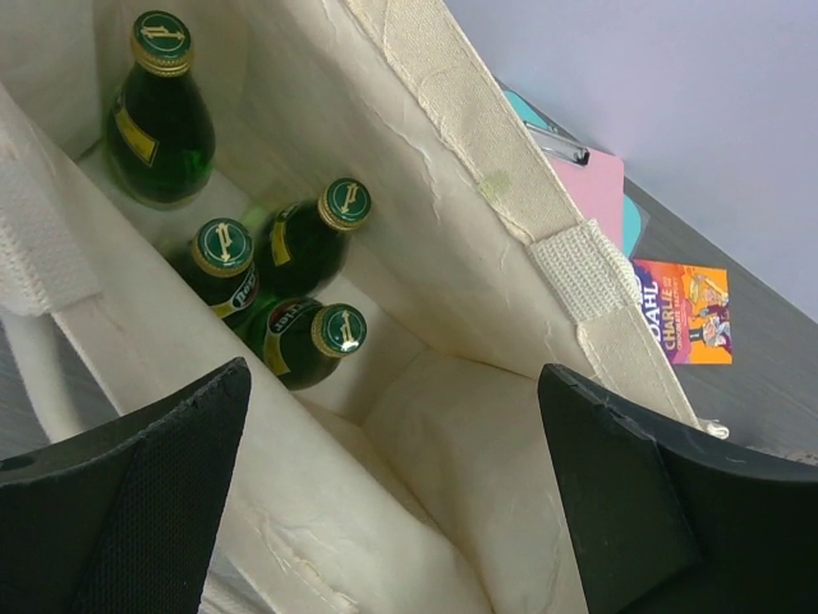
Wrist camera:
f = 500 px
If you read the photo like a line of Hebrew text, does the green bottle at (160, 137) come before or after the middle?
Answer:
after
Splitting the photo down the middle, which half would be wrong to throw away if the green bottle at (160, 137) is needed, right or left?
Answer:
left
